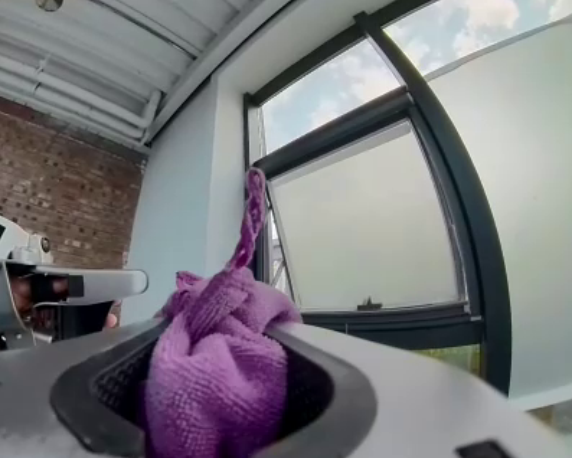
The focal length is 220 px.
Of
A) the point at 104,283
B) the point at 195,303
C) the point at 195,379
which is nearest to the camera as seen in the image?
the point at 195,379

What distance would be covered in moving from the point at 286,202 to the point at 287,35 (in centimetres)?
98.9

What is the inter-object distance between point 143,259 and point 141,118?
1.140 metres

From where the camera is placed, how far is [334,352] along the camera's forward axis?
7.3cm

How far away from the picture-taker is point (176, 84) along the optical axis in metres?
1.376

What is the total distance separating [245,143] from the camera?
1.244 meters

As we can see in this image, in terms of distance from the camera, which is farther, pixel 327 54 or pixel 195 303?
pixel 327 54

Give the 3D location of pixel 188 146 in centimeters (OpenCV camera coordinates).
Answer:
(-59.3, -52.2, 119.7)

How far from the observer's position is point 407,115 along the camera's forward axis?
2.621ft

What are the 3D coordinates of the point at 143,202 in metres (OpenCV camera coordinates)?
(-1.135, -0.205, 1.485)

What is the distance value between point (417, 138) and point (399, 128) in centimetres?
9.2

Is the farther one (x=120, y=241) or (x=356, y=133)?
(x=120, y=241)

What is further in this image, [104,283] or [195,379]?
[104,283]

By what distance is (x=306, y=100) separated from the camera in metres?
1.191

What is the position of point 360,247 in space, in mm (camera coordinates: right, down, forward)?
(338, 82, 1013)

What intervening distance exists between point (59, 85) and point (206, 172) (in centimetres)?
140.7

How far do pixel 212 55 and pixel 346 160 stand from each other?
1081mm

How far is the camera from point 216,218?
943 mm

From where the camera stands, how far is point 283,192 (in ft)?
4.044

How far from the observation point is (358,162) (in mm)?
1016

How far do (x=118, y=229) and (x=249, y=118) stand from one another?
1.378 metres

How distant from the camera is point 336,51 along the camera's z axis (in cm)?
107.3

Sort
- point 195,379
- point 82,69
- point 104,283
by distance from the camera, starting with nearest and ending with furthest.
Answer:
point 195,379 → point 104,283 → point 82,69
